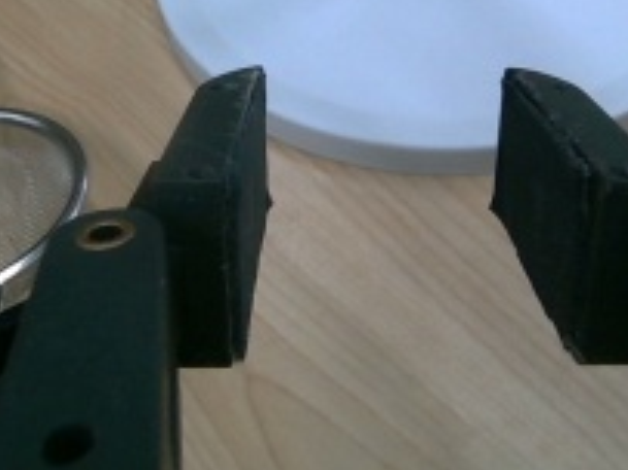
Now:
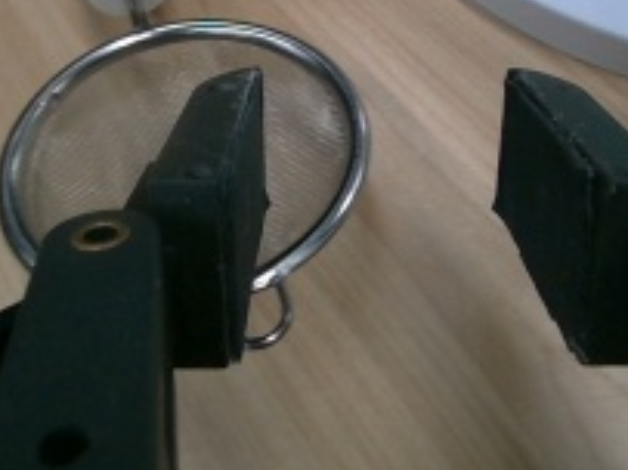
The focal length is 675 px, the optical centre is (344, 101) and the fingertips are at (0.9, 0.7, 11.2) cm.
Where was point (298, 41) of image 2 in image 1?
[53, 123]
